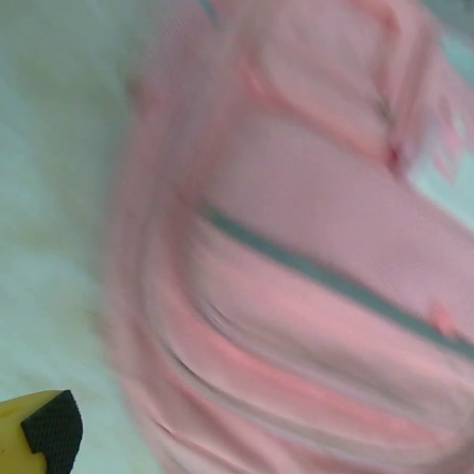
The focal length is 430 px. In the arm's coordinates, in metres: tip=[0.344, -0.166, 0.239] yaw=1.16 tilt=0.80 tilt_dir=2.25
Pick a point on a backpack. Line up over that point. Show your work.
Backpack: at (325, 269)
Where the gripper would land: (147, 380)
Gap right in the image: about 0.088 m
Gap up in the image: about 0.068 m
Image right, in the arm's axes = (cos(yaw), sin(yaw)) = (cos(1.16), sin(1.16)) = (0.399, 0.917)
Image up, in the arm's axes = (-sin(yaw), cos(yaw)) = (-0.917, 0.399)
Move = gap right * image right + gap up * image up = 0.088 * (0.399, 0.917) + 0.068 * (-0.917, 0.399) = (-0.027, 0.108) m
Goal = tip + move = (0.344, -0.166) + (-0.027, 0.108) = (0.317, -0.058) m
Distance to move = sqrt((-0.027)^2 + 0.108^2) = 0.111 m
Lined up before moving (within 0.02 m)? 0.111 >= 0.02, so no
